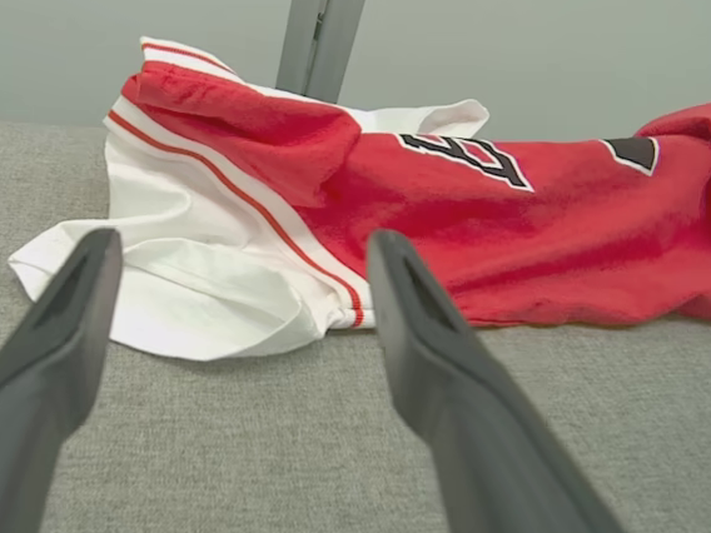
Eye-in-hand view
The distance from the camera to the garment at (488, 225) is 28.9 centimeters.
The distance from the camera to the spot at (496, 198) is 28.3 centimeters.
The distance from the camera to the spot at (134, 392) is 19.9 centimeters.
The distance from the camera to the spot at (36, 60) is 55.5 centimeters.
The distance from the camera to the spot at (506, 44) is 71.6 centimeters.
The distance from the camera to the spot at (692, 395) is 27.9 centimeters.
